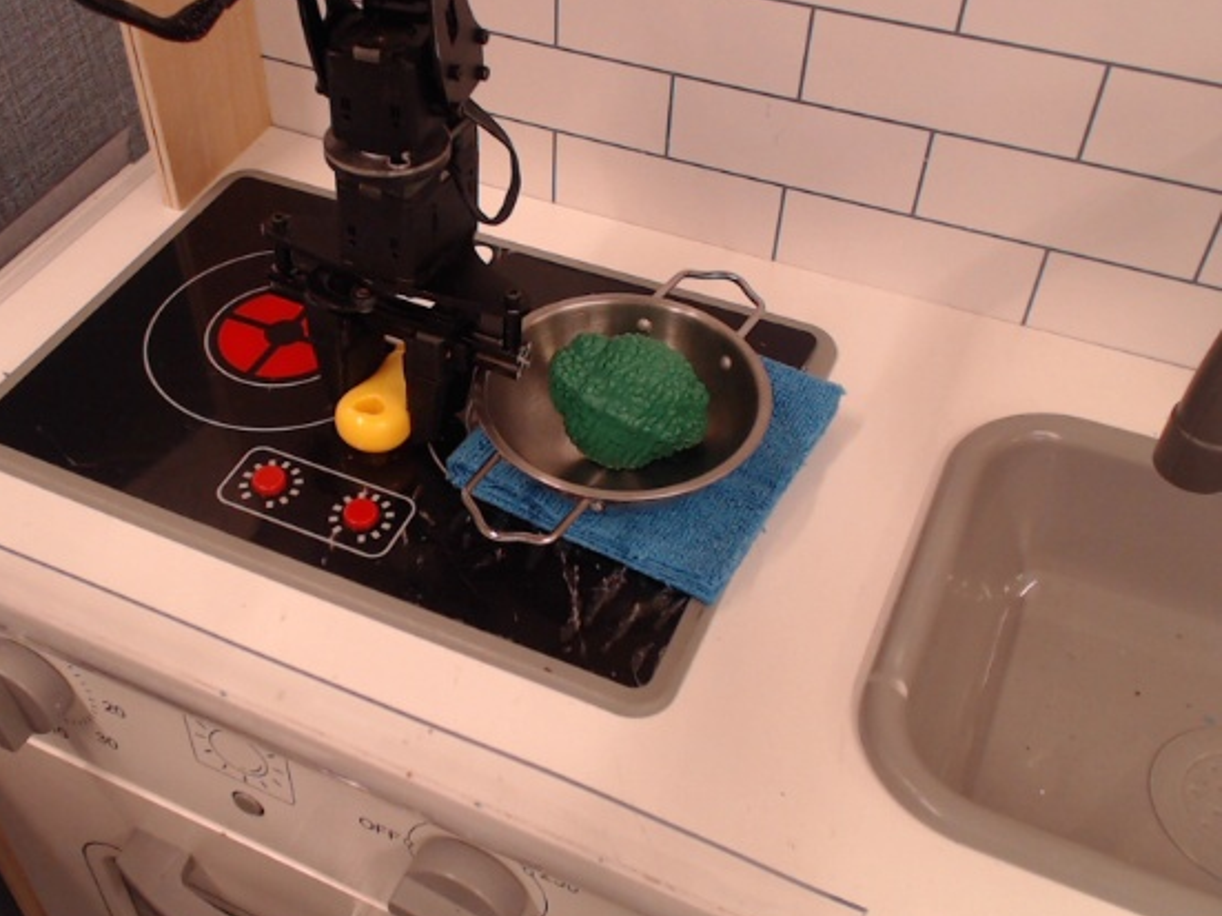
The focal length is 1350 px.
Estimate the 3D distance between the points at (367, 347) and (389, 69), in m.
0.124
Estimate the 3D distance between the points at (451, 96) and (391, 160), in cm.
2.7
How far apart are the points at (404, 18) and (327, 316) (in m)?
0.106
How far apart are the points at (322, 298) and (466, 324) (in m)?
0.053
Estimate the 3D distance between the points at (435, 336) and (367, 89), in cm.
8.4
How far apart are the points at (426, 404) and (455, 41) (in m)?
0.126
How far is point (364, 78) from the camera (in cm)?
40.1
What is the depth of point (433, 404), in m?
0.466
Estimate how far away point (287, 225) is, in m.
0.468
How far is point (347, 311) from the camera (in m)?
0.472
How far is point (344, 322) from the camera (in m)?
0.473
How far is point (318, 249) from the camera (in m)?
0.457
